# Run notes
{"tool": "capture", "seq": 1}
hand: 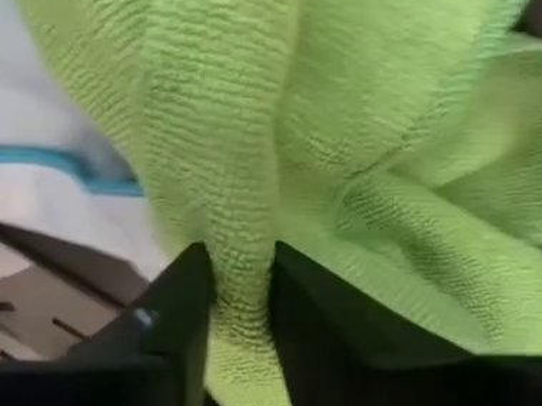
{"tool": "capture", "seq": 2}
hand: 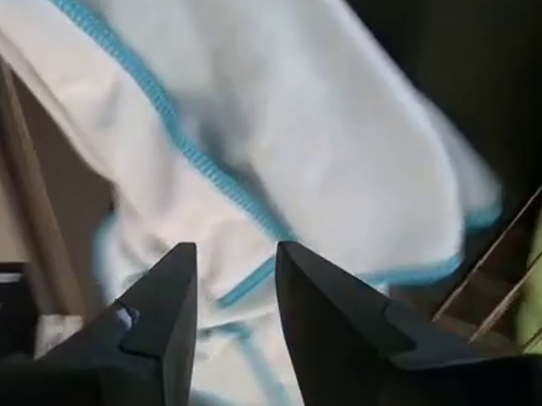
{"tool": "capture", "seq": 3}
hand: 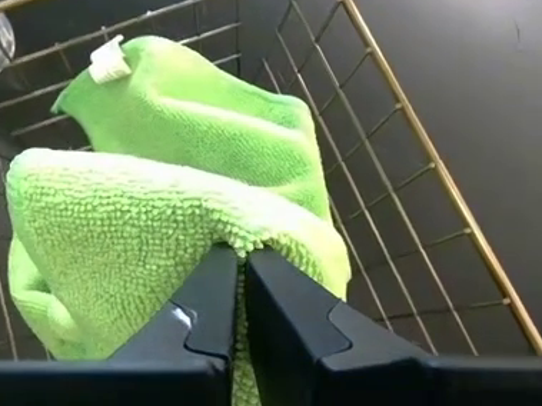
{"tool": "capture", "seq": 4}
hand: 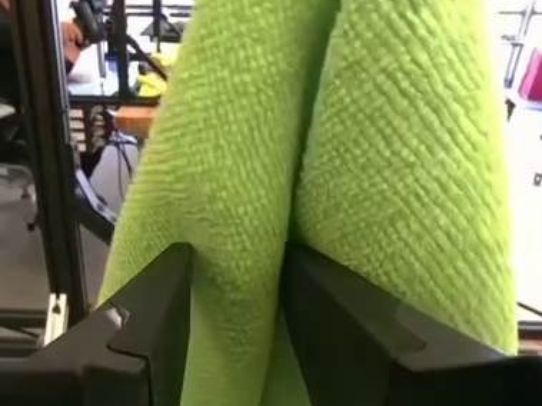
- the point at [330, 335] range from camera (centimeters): 8.4
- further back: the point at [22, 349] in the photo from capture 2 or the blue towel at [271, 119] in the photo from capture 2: point at [22, 349] in the photo from capture 2
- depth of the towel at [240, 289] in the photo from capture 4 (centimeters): 10.1
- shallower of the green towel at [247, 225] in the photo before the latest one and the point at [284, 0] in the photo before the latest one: green towel at [247, 225] in the photo before the latest one
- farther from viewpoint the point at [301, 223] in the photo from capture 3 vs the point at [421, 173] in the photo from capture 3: point at [421, 173] in the photo from capture 3
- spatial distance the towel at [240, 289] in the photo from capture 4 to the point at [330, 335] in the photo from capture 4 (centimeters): 2.4
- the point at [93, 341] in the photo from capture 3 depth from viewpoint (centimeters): 12.8
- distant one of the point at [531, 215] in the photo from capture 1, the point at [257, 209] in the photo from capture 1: point at [531, 215] in the photo from capture 1
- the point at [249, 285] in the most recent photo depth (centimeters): 10.0
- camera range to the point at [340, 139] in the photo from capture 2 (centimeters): 17.2
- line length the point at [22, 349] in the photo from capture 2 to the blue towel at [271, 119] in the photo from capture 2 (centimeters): 33.7
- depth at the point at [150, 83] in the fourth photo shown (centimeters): 172.6
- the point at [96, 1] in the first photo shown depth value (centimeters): 8.8
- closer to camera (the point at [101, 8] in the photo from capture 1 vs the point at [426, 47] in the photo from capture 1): point at [101, 8] in the photo from capture 1
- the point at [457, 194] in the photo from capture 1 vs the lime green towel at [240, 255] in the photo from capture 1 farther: point at [457, 194] in the photo from capture 1
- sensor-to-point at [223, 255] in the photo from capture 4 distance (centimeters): 9.9
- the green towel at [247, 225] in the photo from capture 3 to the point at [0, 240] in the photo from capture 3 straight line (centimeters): 26.0
